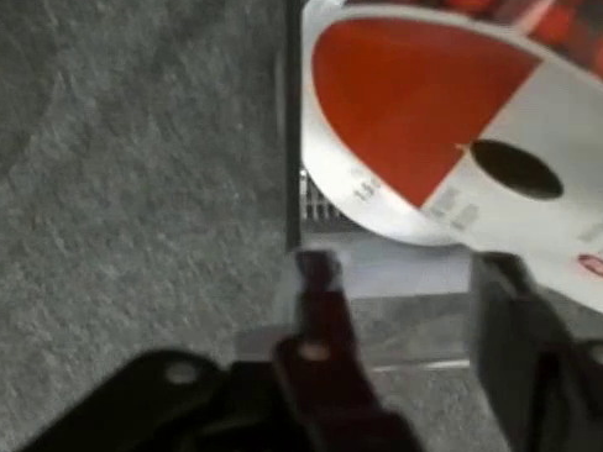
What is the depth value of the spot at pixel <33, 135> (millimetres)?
Approximately 247 millimetres
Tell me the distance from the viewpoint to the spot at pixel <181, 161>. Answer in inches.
Approximately 10.1 inches
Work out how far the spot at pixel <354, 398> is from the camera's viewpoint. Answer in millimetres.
Approximately 115 millimetres
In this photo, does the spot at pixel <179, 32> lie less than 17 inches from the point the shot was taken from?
Yes
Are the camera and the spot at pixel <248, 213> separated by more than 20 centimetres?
Yes
